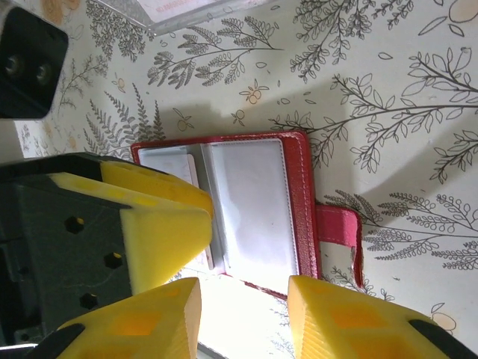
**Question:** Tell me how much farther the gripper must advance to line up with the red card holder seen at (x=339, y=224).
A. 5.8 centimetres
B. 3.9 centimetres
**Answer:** A

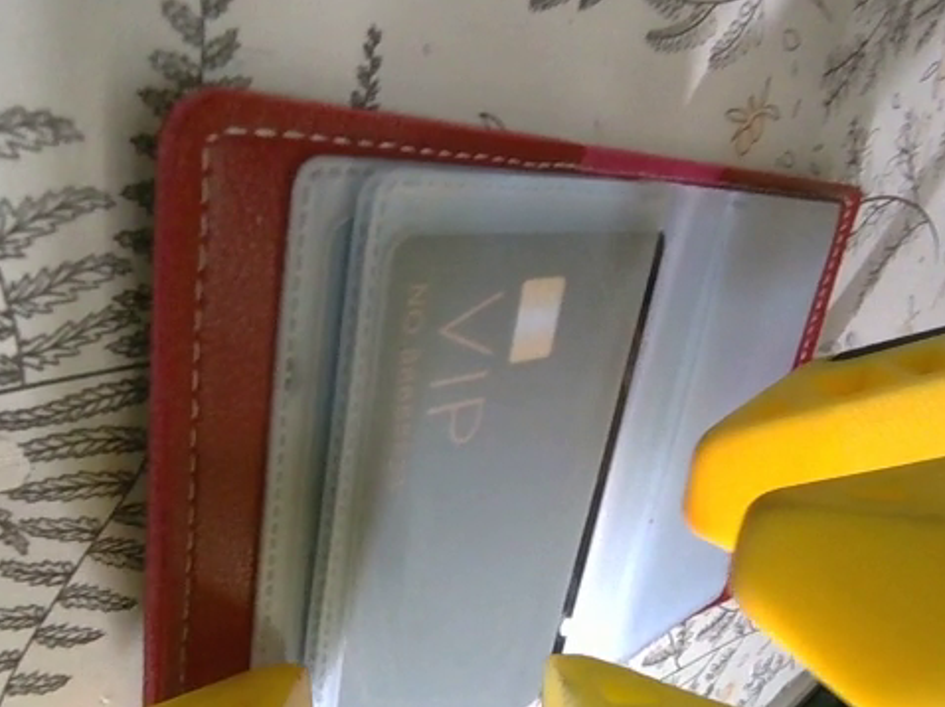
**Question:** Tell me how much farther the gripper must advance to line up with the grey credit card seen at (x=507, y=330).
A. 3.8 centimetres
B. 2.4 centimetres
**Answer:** B

